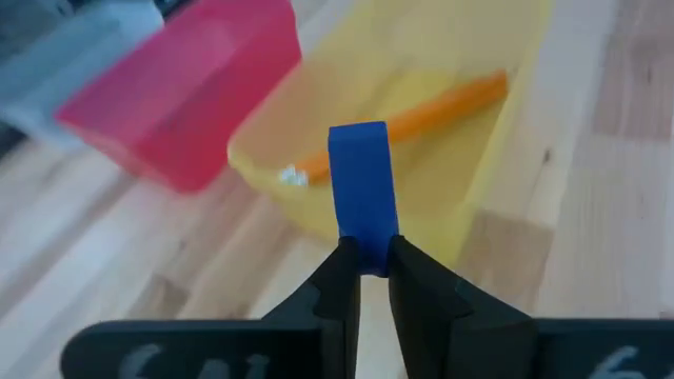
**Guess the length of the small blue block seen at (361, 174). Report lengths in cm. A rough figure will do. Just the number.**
5

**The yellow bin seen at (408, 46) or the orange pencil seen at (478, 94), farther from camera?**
yellow bin

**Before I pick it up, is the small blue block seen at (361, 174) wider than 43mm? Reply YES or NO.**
NO

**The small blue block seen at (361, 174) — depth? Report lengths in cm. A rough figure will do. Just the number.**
10

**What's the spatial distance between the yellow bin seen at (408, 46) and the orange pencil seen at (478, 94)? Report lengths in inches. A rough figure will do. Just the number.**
3

